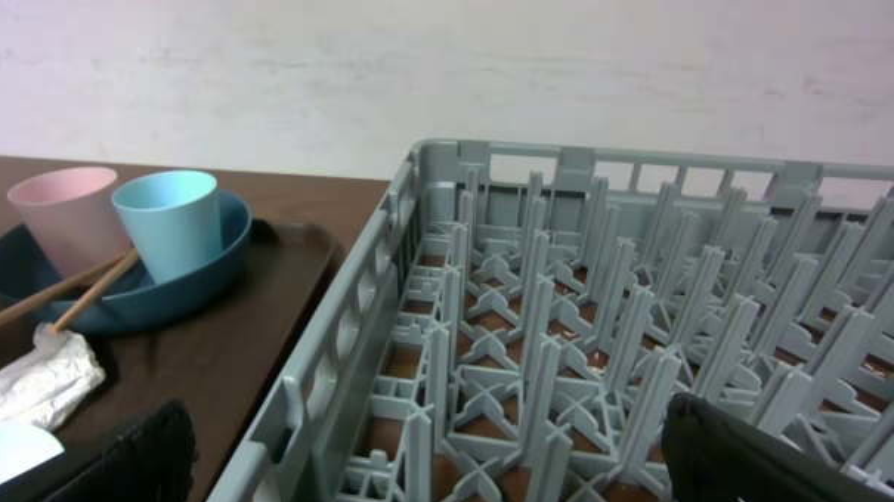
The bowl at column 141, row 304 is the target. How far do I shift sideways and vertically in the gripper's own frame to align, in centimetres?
19.7 centimetres left, 9.6 centimetres down.
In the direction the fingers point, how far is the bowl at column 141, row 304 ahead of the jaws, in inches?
8.8 inches.
